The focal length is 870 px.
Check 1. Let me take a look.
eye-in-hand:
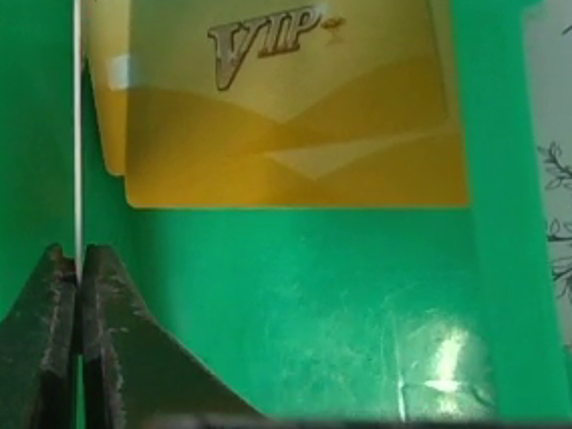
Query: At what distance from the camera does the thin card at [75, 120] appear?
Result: roughly 22.1 cm
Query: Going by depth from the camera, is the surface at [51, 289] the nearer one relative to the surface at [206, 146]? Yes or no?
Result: yes
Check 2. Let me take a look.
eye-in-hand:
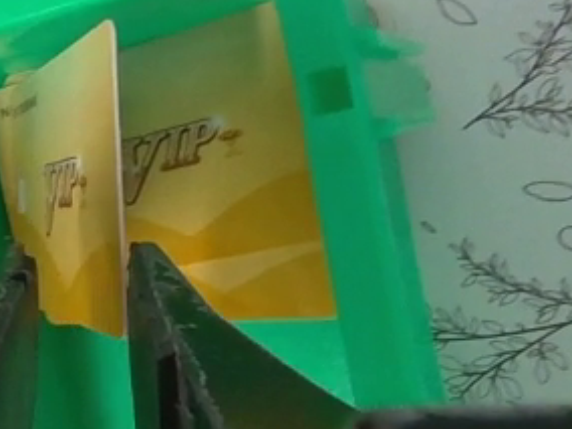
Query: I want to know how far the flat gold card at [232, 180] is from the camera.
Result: roughly 20.1 cm
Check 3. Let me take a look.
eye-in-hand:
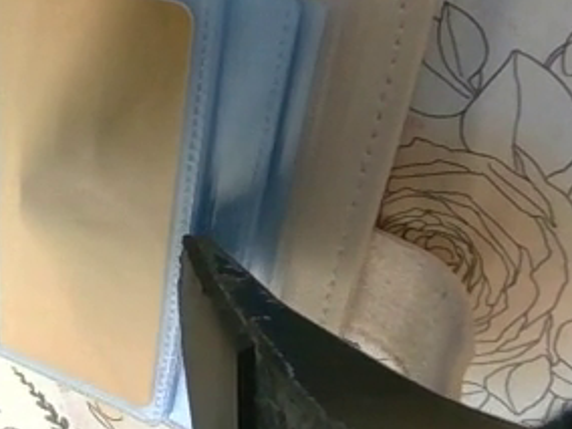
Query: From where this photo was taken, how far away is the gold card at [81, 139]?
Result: roughly 14.7 cm
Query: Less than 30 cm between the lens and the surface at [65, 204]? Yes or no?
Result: yes
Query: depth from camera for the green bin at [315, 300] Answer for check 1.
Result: roughly 24.1 cm
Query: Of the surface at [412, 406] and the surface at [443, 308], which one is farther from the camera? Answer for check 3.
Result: the surface at [443, 308]
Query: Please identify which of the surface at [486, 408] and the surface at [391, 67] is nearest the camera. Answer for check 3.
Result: the surface at [391, 67]
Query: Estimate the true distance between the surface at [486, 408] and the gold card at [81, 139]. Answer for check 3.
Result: roughly 7.9 cm
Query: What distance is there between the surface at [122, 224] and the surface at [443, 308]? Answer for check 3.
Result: roughly 5.5 cm
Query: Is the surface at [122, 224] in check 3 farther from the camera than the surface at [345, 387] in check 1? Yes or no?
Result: no
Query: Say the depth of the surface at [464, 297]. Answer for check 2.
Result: roughly 21.8 cm
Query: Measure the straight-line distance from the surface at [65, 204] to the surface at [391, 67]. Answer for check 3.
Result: roughly 6.4 cm
